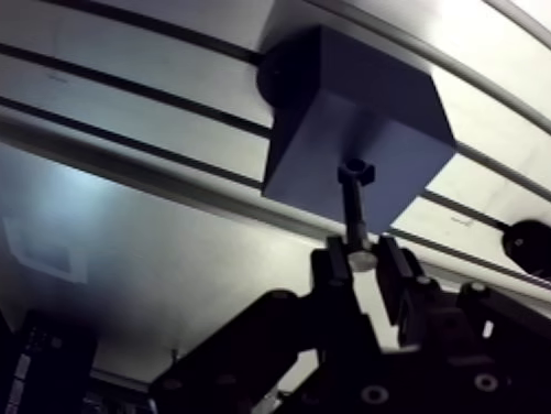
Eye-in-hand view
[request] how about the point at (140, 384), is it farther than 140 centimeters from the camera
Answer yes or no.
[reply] No.
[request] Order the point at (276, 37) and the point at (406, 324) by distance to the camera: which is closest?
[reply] point at (406, 324)
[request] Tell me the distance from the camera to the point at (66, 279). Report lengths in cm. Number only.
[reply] 43.8
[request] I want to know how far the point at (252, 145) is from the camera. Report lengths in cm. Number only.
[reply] 29.0
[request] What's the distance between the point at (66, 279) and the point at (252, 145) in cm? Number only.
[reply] 29.5
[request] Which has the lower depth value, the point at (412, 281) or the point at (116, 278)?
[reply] point at (412, 281)
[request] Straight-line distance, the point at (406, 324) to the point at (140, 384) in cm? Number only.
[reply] 71.3
